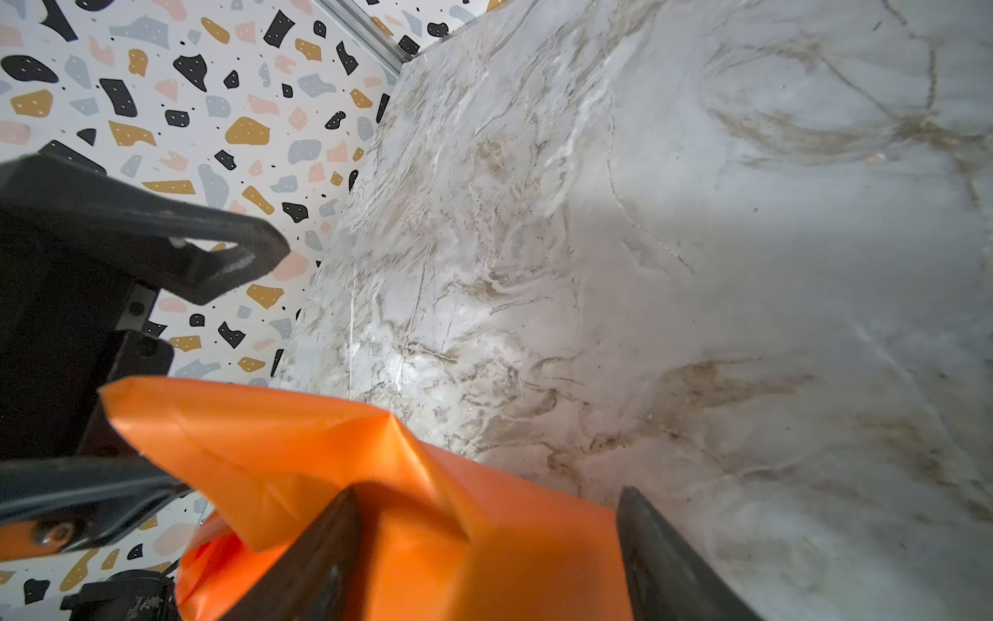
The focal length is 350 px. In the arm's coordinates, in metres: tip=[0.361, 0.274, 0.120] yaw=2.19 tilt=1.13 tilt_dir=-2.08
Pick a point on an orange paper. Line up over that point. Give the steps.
Orange paper: at (477, 544)
Going straight down, the gripper lands at: (491, 506)
Offset right in the image ≈ 0.011 m, after correcting for the viewing angle (in raw pixels, the point is left of the landing spot)
Offset up in the image ≈ -0.007 m
Image right, in the arm's axes = (cos(yaw), sin(yaw)) = (cos(2.19), sin(2.19)) = (-0.580, 0.814)
Image up, in the arm's axes = (-sin(yaw), cos(yaw)) = (-0.814, -0.580)
Move = offset right · image right + offset up · image up = 0.011 · (-0.580, 0.814) + (-0.007) · (-0.814, -0.580) = (-0.001, 0.013) m
New position = tip + move = (0.361, 0.274) + (-0.001, 0.013) = (0.360, 0.287) m
Length of the move = √((-0.001)² + 0.013²) = 0.013 m
Lined up already (within 0.02 m)? 0.013 < 0.02, so yes
